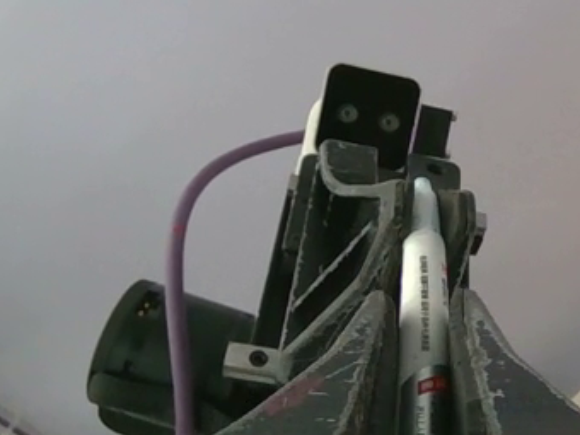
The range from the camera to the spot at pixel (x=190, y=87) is 655 mm.
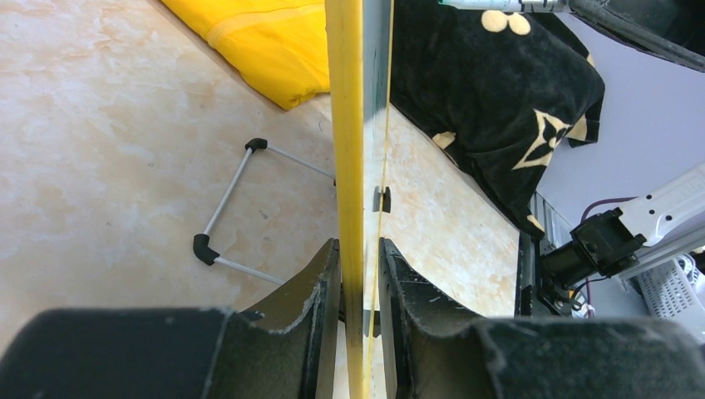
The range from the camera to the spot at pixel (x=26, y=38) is 290 mm.
